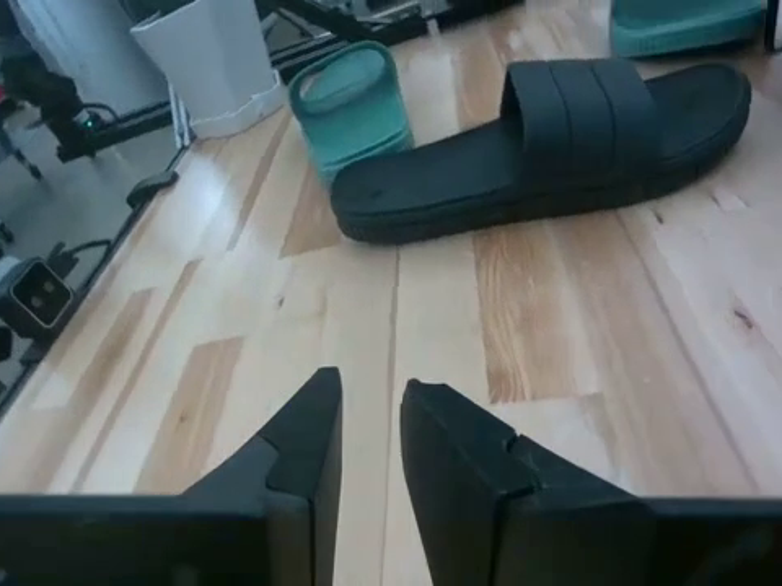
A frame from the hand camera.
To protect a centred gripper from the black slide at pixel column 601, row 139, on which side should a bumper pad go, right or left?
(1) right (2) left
1

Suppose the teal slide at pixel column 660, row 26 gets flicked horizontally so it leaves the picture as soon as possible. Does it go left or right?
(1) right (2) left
1

